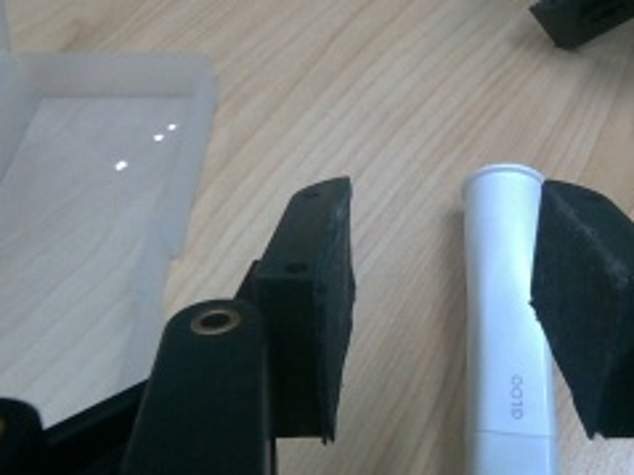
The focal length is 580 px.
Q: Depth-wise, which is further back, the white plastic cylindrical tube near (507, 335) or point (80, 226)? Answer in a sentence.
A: Comparing point (80, 226) and the white plastic cylindrical tube near (507, 335), the more distant object is point (80, 226).
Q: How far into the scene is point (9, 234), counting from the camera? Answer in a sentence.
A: Looking through the camera, point (9, 234) is about 7.7 inches away.
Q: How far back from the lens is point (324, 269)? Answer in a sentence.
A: The distance between the lens and point (324, 269) is 3.2 inches.
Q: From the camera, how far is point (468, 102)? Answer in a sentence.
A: Point (468, 102) has a depth from the camera of 8.3 inches.
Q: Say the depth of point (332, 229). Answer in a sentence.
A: The camera sees point (332, 229) at a depth of 3.5 inches.
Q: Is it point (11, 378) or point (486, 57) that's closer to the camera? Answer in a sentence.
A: Between point (486, 57) and point (11, 378), the nearer to the camera turns out to be point (11, 378).
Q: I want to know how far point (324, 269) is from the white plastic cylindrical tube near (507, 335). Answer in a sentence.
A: Measured point to point, point (324, 269) and the white plastic cylindrical tube near (507, 335) are 3.1 inches apart.
